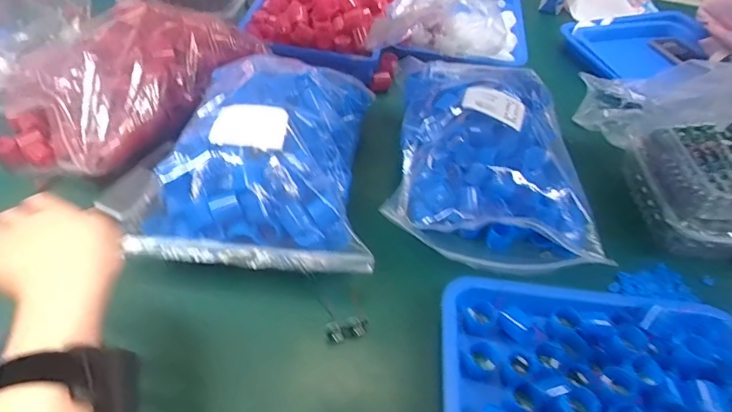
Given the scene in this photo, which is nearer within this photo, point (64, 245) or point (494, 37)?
point (64, 245)

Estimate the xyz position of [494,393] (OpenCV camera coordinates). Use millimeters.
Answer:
(126, 183, 457)

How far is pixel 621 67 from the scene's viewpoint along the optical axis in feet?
3.241

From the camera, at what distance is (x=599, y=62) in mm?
884

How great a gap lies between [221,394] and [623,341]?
40.8 cm

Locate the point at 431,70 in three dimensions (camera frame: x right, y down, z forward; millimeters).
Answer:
(92, -189, 652)

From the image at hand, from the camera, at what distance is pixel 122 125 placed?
0.601 m

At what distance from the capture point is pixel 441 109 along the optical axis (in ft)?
1.982

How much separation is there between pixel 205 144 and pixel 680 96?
0.697 m

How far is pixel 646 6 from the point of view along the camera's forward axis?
1093 mm

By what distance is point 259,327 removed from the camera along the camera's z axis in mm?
484

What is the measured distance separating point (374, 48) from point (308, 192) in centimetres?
38.5

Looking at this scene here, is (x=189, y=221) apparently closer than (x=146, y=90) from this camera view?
Yes

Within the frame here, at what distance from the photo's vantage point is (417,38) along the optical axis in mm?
850

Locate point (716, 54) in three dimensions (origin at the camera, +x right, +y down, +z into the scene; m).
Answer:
(0.694, -0.301, 0.924)

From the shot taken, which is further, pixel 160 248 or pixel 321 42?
pixel 321 42

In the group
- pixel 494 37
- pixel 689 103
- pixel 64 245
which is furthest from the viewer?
pixel 494 37

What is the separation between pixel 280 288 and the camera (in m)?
0.497

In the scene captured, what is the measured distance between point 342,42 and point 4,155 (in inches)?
19.72

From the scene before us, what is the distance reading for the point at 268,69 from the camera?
60.0 cm

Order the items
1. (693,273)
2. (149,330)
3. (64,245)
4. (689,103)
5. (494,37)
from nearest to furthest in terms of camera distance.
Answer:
(64,245) < (149,330) < (693,273) < (689,103) < (494,37)

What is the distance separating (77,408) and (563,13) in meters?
1.136

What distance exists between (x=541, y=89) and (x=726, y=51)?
536 millimetres
